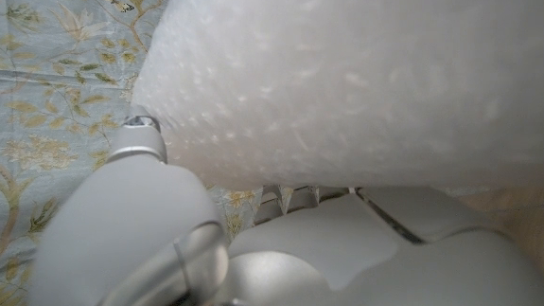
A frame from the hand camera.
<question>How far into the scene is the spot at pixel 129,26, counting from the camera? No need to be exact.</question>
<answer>61 cm</answer>
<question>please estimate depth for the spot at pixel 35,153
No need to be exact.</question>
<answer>38 cm</answer>
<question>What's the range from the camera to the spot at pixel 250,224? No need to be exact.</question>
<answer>61 cm</answer>
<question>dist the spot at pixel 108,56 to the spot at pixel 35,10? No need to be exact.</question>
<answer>15 cm</answer>
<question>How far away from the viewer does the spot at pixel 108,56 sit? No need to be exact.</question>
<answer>54 cm</answer>
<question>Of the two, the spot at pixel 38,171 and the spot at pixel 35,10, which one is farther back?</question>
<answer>the spot at pixel 35,10</answer>
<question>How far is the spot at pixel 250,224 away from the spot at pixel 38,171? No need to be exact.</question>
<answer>46 cm</answer>
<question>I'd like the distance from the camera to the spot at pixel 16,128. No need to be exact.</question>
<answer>38 cm</answer>
